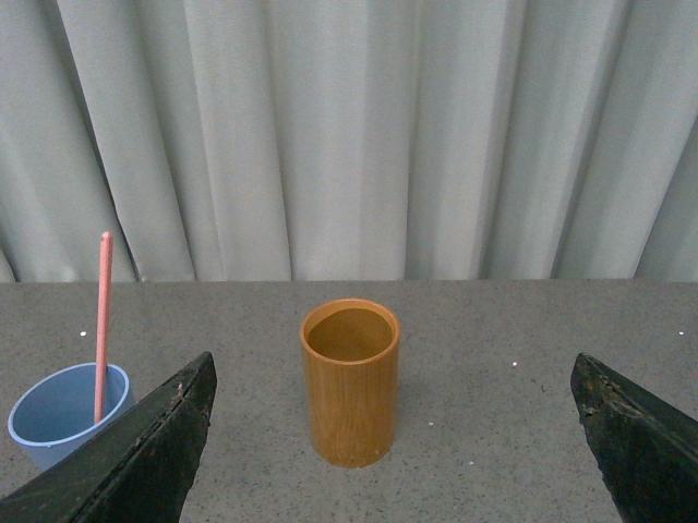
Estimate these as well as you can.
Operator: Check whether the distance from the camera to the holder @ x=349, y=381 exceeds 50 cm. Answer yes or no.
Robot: No.
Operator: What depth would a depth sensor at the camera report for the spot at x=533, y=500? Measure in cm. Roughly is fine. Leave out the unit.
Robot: 36
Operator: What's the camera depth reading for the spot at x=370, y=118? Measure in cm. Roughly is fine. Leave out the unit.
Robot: 52
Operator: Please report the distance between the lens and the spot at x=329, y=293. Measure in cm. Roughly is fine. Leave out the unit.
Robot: 61
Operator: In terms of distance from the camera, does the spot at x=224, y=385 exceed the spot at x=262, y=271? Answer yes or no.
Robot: No.
